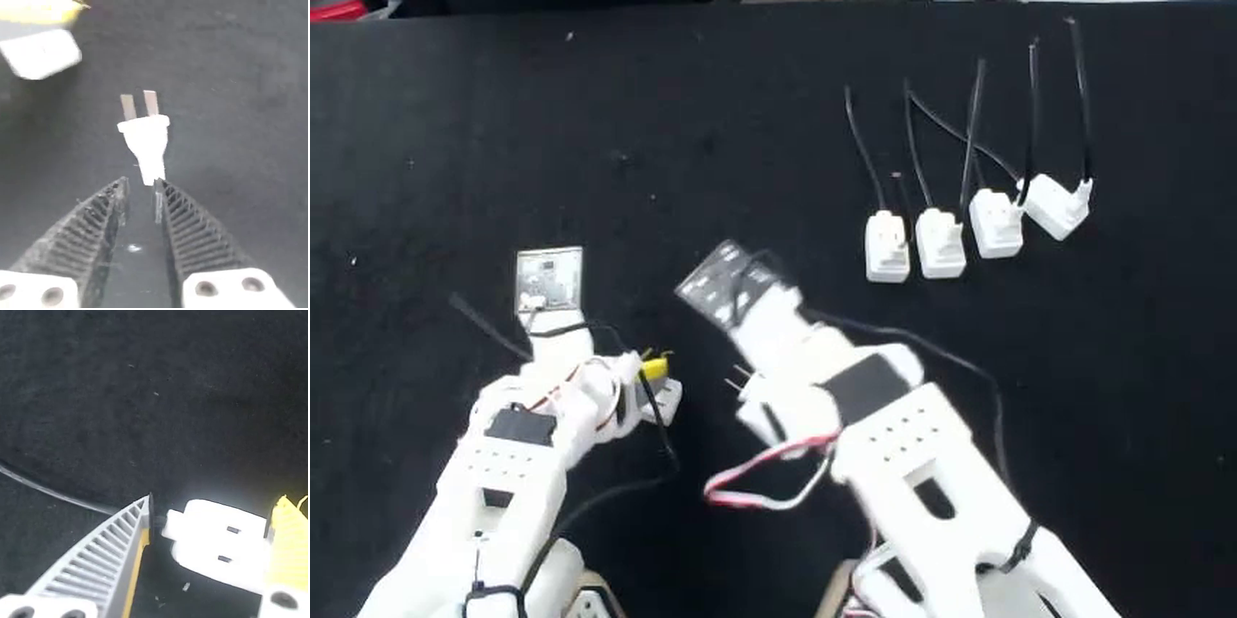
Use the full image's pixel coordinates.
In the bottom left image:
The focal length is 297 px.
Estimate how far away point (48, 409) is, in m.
0.150
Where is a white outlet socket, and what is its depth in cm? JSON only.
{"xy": [223, 543], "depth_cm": 12.8}
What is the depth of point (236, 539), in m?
0.129
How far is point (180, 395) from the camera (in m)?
0.155
